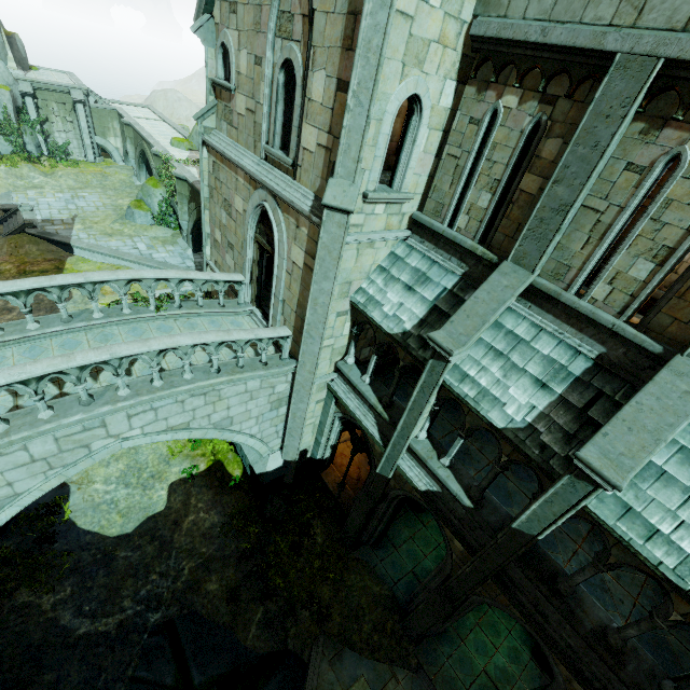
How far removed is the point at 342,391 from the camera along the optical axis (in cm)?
1110

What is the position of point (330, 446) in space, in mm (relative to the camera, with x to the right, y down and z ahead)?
(-563, 3938, 13336)

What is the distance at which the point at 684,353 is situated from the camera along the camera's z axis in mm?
5316

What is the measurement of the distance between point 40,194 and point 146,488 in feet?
88.4

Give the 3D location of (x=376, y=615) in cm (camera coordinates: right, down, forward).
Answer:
(101, 858, 1096)

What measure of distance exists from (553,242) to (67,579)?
50.2 ft

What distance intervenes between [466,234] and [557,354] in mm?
3304

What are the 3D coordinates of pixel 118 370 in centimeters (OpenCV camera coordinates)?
(-472, 53, 717)

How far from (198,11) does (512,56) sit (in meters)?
8.99

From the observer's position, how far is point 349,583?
1155 cm

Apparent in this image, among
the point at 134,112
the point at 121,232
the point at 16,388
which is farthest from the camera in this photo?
the point at 134,112

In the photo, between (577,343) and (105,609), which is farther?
(105,609)

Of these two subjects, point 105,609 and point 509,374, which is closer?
point 509,374

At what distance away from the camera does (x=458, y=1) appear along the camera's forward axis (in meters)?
6.29

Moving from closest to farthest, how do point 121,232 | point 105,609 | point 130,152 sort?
point 105,609, point 121,232, point 130,152

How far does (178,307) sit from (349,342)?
17.5 feet

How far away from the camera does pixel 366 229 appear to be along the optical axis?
8.32 metres

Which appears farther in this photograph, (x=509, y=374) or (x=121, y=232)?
(x=121, y=232)

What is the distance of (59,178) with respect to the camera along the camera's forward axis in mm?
28734

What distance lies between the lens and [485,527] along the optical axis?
302 inches

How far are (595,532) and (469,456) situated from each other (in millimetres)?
3562

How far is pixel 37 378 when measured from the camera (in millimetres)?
6348

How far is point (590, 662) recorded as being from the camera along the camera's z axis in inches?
260
